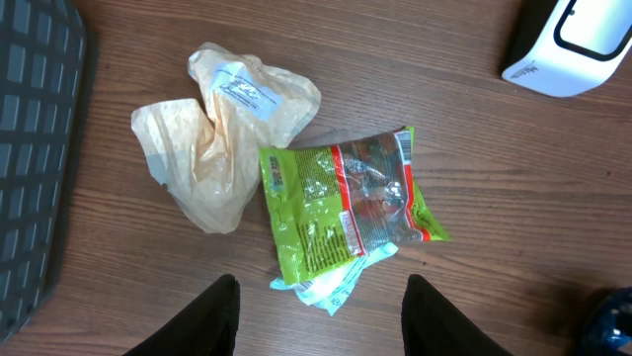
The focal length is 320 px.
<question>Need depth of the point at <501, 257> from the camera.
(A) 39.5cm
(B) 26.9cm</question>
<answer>A</answer>
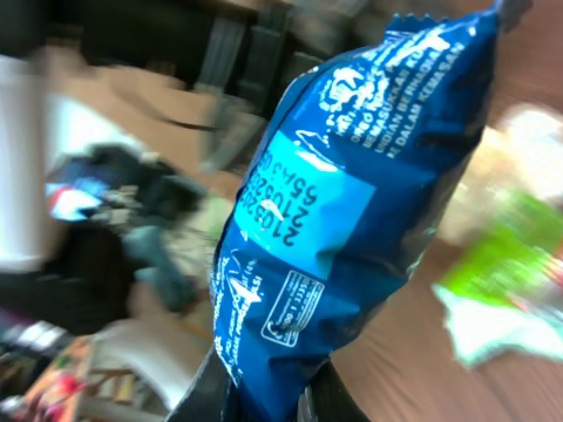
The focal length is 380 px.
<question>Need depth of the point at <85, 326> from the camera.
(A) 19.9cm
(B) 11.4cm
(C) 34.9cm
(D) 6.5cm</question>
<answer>C</answer>
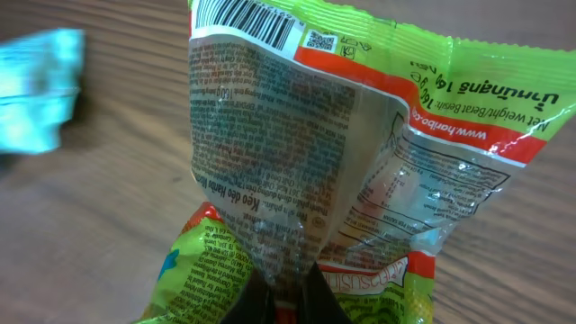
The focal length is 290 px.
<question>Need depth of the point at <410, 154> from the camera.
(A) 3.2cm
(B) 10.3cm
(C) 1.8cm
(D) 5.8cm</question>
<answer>B</answer>
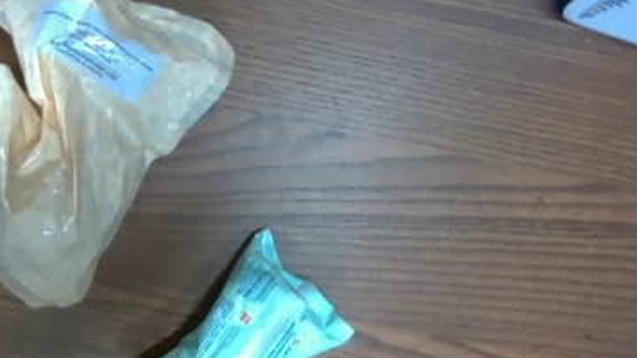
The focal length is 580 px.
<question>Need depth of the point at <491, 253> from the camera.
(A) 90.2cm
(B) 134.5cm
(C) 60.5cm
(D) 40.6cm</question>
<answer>D</answer>
